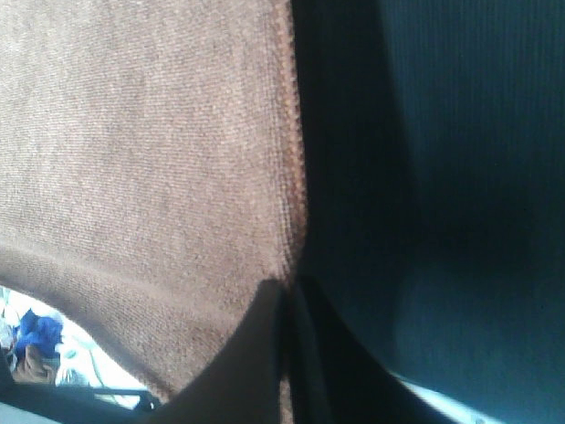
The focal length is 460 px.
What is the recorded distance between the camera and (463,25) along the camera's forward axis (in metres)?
0.10

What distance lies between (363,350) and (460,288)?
0.06m

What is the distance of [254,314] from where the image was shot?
0.317 ft

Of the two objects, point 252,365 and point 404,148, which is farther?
point 404,148

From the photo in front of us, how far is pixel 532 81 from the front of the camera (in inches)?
3.95

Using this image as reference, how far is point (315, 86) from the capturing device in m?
0.13

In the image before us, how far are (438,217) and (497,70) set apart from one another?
40 mm

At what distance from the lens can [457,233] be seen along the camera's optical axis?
0.12 metres

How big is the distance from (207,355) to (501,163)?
0.381ft

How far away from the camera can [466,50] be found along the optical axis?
0.10 meters

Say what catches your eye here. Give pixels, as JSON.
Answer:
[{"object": "hem", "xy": [292, 174]}]

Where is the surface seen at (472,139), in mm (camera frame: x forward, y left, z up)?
(112, -46, 18)

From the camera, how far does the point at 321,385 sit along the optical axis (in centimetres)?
7.3

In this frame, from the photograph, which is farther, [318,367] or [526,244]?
[526,244]

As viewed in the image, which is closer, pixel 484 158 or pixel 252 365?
pixel 252 365

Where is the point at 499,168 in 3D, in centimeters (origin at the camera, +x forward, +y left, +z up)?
(11.1, -5.3, 1.1)

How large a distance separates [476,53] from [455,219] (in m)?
0.04

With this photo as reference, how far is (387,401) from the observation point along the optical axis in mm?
67
